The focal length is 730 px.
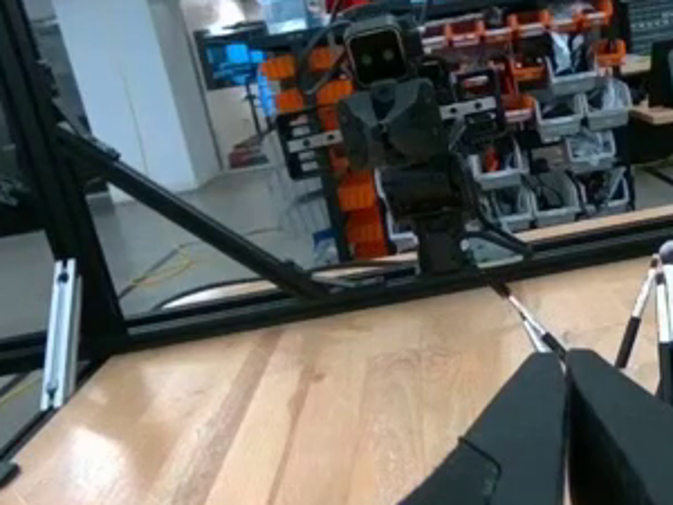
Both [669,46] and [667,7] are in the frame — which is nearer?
[669,46]

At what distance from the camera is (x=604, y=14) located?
203.2 centimetres

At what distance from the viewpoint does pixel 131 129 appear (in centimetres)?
487.5

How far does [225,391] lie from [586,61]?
178.1cm

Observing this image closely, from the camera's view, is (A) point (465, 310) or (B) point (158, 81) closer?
(A) point (465, 310)

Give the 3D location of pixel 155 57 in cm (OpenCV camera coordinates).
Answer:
(-107.4, -120.3, 476.6)

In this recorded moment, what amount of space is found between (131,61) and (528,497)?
198.08 inches

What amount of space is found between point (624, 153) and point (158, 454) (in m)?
1.95

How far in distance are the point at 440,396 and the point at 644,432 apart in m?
0.48

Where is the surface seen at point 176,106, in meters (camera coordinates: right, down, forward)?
(-0.967, -0.914, 4.828)

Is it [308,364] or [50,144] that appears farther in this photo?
[50,144]

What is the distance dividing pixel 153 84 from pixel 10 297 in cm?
161.5

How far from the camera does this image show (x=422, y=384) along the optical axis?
56.1cm

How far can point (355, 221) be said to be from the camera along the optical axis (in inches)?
103.06

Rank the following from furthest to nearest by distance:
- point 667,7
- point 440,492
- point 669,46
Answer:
point 667,7 > point 669,46 > point 440,492

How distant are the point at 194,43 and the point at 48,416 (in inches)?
172.83

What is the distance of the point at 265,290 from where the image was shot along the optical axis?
824 millimetres

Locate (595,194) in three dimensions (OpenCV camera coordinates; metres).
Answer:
(0.816, -0.185, 2.177)

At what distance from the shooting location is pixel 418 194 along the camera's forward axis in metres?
0.73

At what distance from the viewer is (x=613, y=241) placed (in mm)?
724

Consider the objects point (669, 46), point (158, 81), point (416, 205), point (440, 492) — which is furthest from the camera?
point (158, 81)

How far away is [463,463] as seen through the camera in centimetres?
6.8

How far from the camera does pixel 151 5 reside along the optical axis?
4715 millimetres
